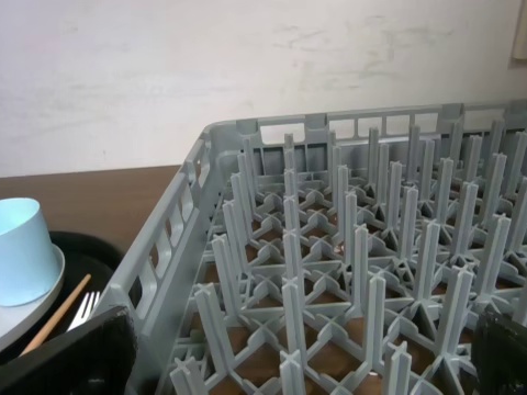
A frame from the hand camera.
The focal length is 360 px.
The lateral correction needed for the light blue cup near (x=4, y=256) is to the left.
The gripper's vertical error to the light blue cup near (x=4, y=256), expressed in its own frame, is 10.4 cm down.
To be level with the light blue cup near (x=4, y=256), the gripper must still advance 18.5 cm.
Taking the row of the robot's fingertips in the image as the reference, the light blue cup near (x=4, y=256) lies above it.
